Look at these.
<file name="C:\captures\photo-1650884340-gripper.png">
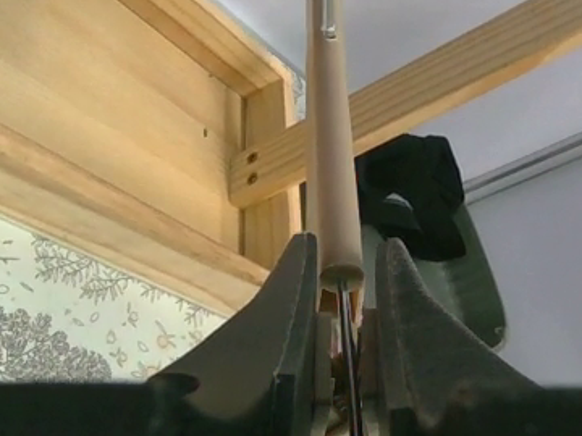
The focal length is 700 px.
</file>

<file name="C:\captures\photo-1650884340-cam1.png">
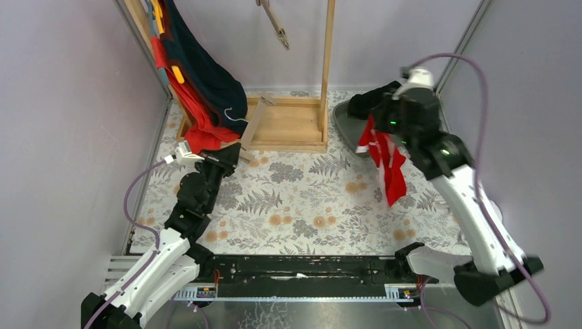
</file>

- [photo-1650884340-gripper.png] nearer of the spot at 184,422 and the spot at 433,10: the spot at 184,422
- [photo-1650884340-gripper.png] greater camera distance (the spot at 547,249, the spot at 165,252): the spot at 547,249
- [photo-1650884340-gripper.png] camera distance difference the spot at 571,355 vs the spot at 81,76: 41.6 cm
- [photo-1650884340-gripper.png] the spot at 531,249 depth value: 98.8 cm
